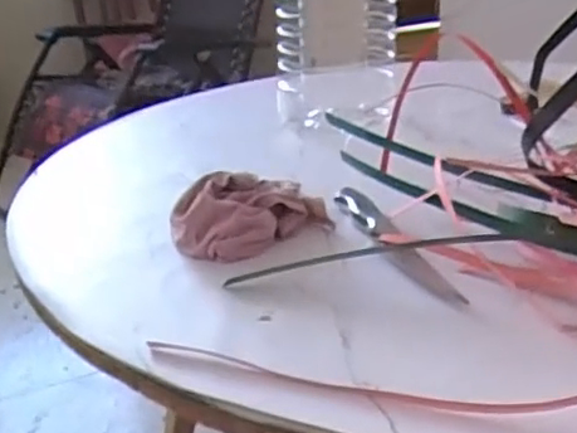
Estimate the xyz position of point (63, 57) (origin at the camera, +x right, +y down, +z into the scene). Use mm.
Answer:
(-809, -572, 2621)

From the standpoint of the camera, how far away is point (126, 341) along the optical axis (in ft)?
1.82

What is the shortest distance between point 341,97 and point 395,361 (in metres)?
0.63

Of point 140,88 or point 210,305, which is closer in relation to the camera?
point 210,305

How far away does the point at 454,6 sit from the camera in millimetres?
2299

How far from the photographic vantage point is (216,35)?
9.128 ft

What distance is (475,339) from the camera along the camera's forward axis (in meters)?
0.55

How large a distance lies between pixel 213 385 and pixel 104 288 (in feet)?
0.56

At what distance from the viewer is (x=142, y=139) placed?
3.388 ft

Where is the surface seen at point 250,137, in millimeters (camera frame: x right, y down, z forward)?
(-53, -111, 1039)

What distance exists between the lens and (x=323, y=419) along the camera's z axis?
0.47 meters

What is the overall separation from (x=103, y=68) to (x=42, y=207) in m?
2.05

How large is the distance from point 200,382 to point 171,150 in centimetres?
53.8

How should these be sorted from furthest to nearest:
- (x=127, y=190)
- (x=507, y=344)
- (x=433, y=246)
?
(x=127, y=190)
(x=433, y=246)
(x=507, y=344)

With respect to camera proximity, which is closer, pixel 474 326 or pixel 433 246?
pixel 474 326

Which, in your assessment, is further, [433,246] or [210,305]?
[433,246]

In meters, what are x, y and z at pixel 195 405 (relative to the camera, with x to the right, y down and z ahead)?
(-0.063, 0.127, 0.494)

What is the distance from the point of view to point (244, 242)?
0.68 meters

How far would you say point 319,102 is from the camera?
109.1cm

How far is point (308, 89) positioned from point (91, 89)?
1557 mm

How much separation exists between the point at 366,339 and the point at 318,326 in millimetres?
39

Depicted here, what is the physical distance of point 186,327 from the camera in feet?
1.88

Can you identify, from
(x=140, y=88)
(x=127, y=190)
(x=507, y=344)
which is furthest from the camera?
(x=140, y=88)
